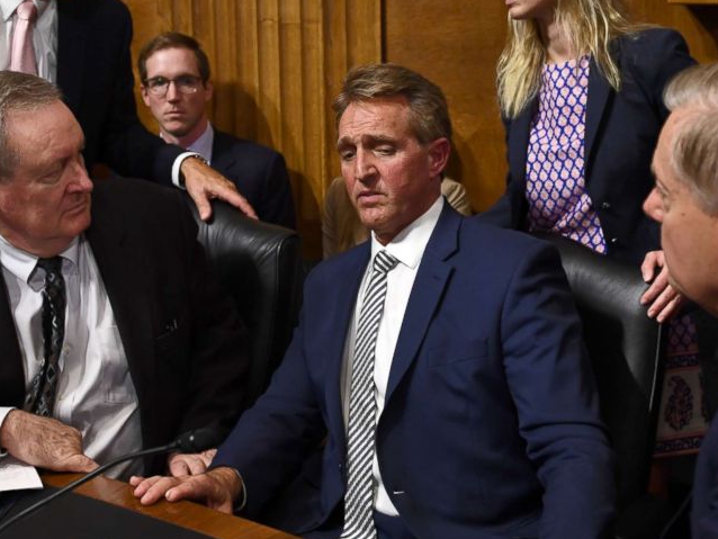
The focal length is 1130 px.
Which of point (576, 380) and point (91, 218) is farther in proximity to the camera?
point (91, 218)

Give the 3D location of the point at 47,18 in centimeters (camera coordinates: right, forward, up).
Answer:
(-73, 265, 59)

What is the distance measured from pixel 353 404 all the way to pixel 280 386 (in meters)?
0.17

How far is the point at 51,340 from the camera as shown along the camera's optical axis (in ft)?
6.79

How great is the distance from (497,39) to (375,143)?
1.48 meters

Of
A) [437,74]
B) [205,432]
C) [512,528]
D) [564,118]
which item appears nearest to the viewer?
[205,432]

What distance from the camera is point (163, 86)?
140 inches

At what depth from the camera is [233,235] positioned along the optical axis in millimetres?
2345

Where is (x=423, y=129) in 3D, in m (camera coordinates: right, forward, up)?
(0.12, 2.05, 0.25)

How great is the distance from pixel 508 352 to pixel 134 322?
72cm

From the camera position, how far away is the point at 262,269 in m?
2.28

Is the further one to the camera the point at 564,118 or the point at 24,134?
the point at 564,118

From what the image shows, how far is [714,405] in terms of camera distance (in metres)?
3.00

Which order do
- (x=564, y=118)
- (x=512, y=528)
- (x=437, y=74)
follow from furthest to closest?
(x=437, y=74)
(x=564, y=118)
(x=512, y=528)

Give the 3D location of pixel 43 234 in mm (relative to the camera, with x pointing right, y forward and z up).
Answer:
(-580, 2084, 64)

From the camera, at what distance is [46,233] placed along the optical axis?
6.83 feet

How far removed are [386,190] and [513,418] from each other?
1.50 feet

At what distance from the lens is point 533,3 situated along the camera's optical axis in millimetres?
2610

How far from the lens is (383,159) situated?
2.02 meters

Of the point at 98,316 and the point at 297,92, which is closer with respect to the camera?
the point at 98,316

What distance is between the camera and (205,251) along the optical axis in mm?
2358

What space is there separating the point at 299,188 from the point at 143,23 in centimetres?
79

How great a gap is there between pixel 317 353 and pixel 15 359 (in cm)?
54
